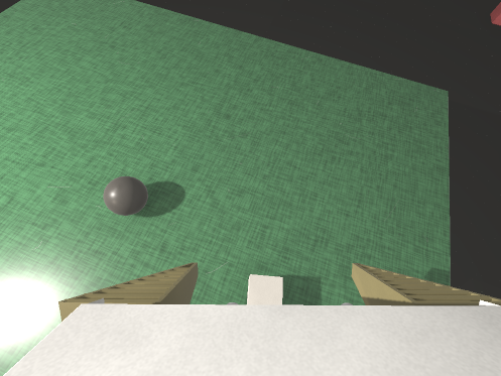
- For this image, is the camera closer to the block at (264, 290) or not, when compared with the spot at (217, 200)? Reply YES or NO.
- YES
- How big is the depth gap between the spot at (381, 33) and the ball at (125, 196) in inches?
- 49.8 inches
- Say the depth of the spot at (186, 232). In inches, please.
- 10.4 inches
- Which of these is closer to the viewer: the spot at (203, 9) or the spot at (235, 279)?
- the spot at (235, 279)
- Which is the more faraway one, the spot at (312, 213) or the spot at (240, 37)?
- the spot at (240, 37)
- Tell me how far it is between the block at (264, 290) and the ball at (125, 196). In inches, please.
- 6.5 inches
